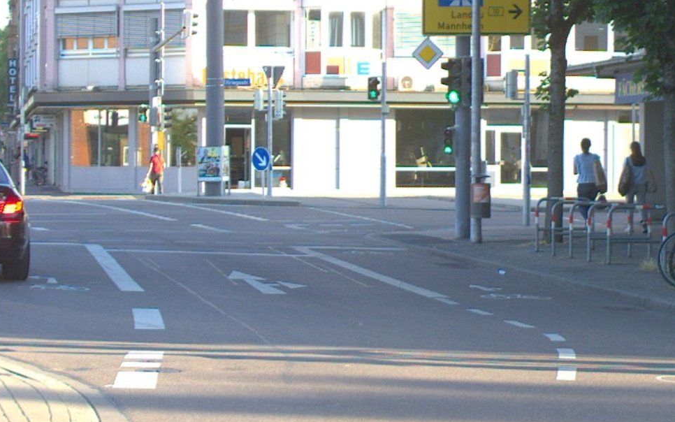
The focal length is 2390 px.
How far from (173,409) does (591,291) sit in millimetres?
15507

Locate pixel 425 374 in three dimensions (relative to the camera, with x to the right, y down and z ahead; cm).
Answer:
(58, 106, 1577)

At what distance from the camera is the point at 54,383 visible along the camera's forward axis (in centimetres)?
1444

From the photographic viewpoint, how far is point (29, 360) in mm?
16047

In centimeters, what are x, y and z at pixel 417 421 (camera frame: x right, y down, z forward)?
(43, 113, 1299)

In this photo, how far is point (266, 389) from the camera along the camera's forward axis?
14.4m

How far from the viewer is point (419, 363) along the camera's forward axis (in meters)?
16.8

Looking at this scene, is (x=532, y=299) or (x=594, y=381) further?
(x=532, y=299)

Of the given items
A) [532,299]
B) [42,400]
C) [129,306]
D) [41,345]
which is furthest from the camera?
[532,299]

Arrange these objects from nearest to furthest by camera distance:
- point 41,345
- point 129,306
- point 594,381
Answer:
point 594,381 < point 41,345 < point 129,306

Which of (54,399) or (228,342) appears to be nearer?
(54,399)

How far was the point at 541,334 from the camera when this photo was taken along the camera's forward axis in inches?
806

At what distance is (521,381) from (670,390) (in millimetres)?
993

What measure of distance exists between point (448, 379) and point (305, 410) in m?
2.25

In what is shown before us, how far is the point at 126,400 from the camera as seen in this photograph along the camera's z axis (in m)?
13.7

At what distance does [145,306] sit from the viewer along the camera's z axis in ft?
76.1

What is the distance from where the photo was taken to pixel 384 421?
12923 mm

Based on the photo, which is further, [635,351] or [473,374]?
[635,351]

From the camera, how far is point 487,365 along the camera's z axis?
16654 millimetres

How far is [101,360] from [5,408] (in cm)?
362

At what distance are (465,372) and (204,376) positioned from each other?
1.94 metres

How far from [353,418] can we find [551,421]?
3.59 ft

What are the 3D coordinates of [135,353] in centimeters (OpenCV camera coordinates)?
(-145, 102, 1726)
